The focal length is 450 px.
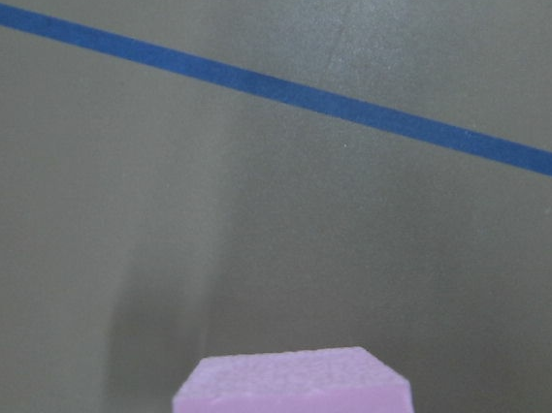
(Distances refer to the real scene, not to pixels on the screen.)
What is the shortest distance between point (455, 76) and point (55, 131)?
0.562ft

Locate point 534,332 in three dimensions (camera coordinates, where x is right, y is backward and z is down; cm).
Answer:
(10.0, -17.7, 4.9)

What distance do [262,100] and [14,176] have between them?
0.353 feet

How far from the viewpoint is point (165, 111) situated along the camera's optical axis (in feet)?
0.615

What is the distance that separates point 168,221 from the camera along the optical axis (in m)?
0.180

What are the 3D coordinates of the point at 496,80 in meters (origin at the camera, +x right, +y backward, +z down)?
(0.095, -0.194, -0.054)

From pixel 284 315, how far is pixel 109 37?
14.0 centimetres

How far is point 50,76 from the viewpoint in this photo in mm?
189

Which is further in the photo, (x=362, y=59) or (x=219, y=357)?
(x=362, y=59)

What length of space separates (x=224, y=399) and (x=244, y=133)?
109 mm

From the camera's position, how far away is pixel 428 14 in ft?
0.651

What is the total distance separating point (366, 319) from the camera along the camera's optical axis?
176 millimetres

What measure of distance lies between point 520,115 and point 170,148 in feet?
0.486

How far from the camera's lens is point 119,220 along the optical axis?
7.05 inches

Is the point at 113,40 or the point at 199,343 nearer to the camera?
the point at 199,343

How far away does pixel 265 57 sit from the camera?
193 millimetres

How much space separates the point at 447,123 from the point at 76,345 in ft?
0.573

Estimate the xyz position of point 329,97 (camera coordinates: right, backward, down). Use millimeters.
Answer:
(23, -190, -46)

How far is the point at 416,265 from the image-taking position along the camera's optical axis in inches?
7.08

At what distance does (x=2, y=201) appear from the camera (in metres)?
0.179
